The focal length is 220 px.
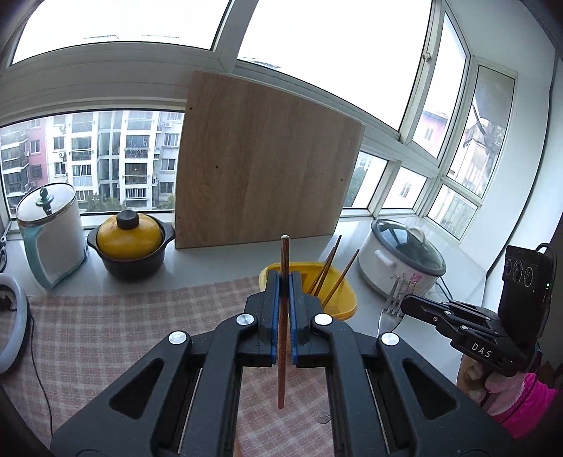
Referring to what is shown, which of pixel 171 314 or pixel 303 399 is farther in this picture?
pixel 171 314

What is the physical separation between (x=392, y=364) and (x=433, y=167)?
1.59 metres

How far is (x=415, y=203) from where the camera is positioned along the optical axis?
1.49 metres

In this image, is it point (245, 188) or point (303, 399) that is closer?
point (303, 399)

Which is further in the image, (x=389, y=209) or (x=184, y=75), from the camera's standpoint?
(x=389, y=209)

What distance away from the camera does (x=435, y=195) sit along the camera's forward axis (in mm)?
1410

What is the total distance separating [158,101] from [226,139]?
7.29 inches

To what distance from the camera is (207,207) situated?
0.49m

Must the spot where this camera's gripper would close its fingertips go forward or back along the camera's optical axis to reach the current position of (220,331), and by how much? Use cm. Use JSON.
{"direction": "back", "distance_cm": 5.9}

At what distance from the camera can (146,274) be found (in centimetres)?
37.6

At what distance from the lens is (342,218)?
96.3cm

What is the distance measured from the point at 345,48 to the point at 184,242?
2.613 ft

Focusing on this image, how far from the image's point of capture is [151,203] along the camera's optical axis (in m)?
0.54

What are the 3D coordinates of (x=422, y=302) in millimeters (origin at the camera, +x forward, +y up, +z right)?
(164, -76, 132)

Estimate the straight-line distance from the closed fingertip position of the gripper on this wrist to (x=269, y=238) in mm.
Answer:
513

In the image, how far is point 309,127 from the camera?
0.54 meters

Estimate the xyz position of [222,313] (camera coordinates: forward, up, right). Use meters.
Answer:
(0.380, -0.175, -0.116)

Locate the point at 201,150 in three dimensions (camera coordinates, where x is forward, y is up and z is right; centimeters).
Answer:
(42.5, 15.4, -17.3)

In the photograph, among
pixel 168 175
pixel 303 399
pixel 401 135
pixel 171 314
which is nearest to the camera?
pixel 303 399

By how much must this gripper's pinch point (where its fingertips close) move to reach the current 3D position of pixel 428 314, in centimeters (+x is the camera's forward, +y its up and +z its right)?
(2.3, -5.0, 13.5)

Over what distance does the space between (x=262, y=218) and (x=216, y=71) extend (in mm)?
397

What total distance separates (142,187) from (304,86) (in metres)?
0.54

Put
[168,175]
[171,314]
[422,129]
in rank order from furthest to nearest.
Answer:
[422,129], [168,175], [171,314]

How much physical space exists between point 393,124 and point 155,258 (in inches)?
42.60

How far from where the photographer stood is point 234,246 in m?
0.57

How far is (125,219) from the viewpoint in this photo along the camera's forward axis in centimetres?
33.3

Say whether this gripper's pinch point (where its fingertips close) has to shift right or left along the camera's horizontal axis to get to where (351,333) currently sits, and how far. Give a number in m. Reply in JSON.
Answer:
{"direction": "right", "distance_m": 0.026}
